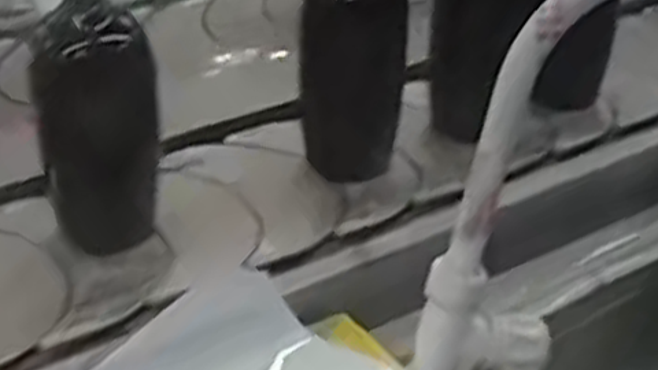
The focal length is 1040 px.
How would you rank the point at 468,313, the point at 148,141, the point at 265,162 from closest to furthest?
the point at 468,313 < the point at 148,141 < the point at 265,162

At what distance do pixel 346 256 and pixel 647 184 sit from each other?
0.338 meters

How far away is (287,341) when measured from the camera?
68.8cm

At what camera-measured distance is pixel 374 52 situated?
79.6 centimetres

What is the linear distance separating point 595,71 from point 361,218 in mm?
287

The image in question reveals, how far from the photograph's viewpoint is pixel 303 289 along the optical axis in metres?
0.752

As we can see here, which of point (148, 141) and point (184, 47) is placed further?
point (184, 47)

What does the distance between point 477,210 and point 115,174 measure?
0.912 ft

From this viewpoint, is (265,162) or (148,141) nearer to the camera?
(148,141)

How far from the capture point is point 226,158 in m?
0.838

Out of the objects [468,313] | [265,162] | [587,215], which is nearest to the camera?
[468,313]

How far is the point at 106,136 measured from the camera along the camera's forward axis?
72.5 centimetres

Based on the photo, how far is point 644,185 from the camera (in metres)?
0.932

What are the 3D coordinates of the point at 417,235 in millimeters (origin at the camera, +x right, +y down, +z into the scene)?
(62, 35, 728)

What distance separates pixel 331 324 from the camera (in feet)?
2.370

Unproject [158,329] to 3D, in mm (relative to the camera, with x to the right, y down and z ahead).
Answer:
(-109, 92, 669)

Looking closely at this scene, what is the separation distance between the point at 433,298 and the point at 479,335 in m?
0.038

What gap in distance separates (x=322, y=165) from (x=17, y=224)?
0.819ft

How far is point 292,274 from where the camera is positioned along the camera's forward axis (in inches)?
30.10

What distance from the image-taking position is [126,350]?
2.160 ft

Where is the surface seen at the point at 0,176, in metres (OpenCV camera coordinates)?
(-0.259, -0.007, 0.821)

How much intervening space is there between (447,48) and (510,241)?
219 millimetres

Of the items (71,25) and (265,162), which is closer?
(71,25)
